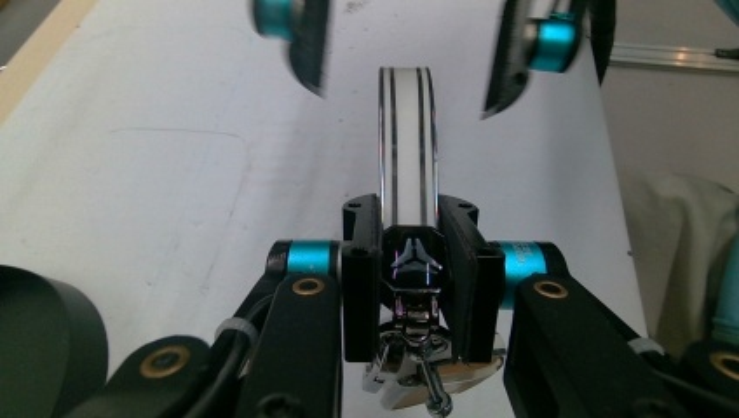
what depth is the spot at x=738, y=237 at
Its depth is about 34.4 cm.
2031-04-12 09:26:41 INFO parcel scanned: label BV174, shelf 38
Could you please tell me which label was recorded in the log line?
The recorded label was BV174.
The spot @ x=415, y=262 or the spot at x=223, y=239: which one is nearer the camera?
The spot @ x=415, y=262 is in front.
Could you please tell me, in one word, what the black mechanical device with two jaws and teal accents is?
Gripper
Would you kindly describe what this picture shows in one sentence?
A black robotic gripper with teal parts holds a white item with dark stripes and shiny metal pieces above a pale surface.
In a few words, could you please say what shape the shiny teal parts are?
Short cylinders
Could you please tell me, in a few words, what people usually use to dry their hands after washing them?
A hand towel
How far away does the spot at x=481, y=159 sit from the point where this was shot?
About 27.4 cm from the camera.
